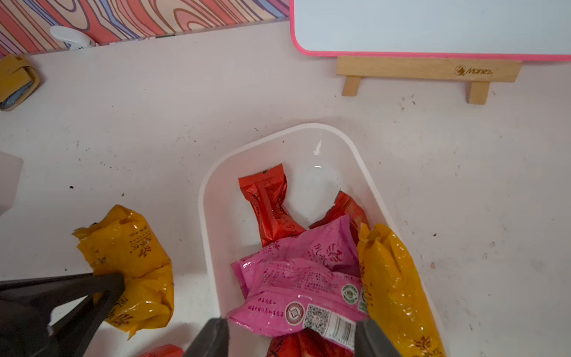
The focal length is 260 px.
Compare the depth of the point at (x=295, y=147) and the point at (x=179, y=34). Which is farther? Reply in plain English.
Farther: the point at (x=179, y=34)
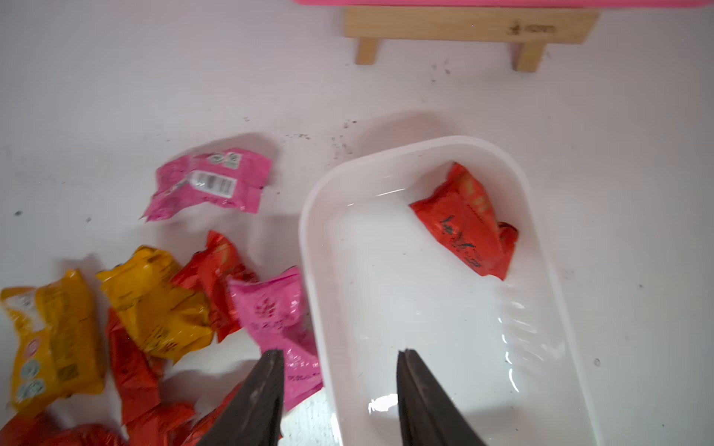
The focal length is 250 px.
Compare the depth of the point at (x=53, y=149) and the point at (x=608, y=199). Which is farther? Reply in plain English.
Farther: the point at (x=53, y=149)
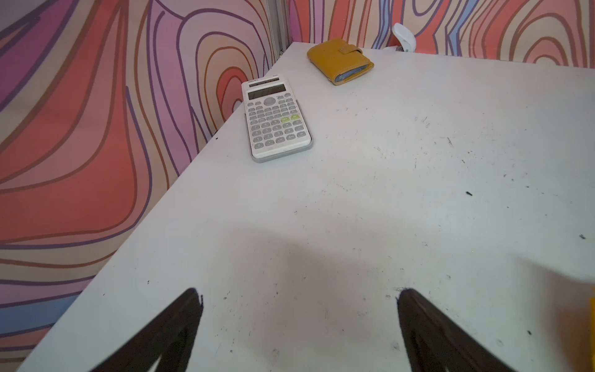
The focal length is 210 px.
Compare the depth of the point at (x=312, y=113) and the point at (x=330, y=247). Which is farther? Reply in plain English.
Farther: the point at (x=312, y=113)
